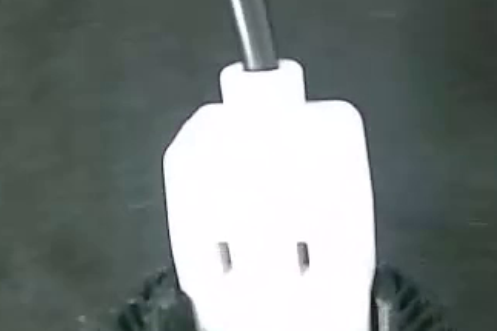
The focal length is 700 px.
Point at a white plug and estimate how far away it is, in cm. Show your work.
Position in the image: (268, 188)
Edge pixels: (197, 324), (370, 308)
Span in the image = √((370 − 197)² + (324 − 308)²) = 174 px
Real span ≈ 3.0 cm
Distance = focal length × real span ÷ span in the image = 700 × 3.0 ÷ 174 = 12.1 cm
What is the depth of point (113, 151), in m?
0.194
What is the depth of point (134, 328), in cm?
11.0
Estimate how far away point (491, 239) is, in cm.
20.8
